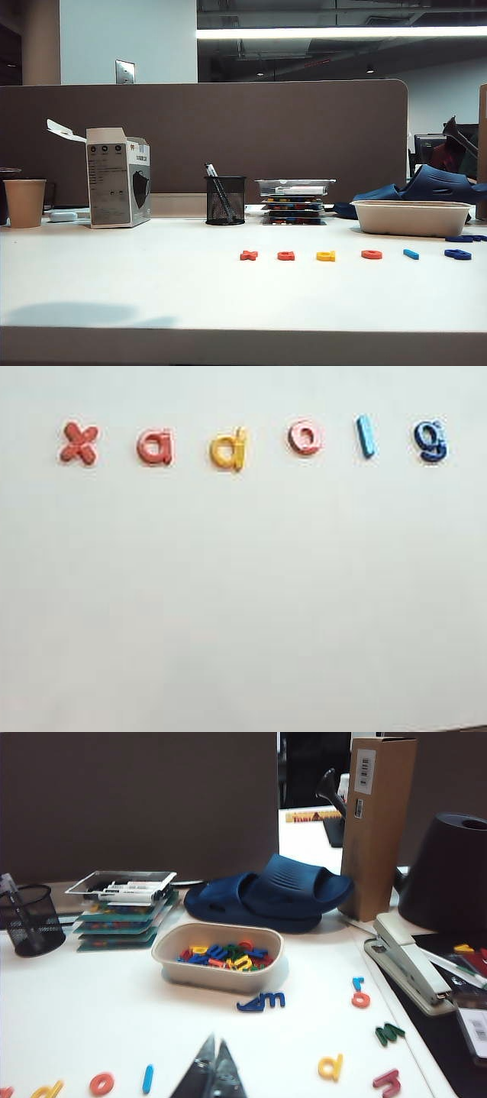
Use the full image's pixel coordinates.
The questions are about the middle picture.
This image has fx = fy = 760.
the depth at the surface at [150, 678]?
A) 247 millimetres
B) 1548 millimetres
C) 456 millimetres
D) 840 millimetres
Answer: C
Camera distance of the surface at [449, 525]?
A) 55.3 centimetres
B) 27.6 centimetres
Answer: A
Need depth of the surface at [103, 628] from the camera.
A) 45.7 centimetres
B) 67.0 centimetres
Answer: A
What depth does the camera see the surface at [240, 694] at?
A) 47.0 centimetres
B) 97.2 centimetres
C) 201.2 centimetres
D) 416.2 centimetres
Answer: A
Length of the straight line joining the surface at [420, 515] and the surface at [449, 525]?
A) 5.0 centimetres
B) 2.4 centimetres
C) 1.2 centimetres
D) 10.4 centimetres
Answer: B
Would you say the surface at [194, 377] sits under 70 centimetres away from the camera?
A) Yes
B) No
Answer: A
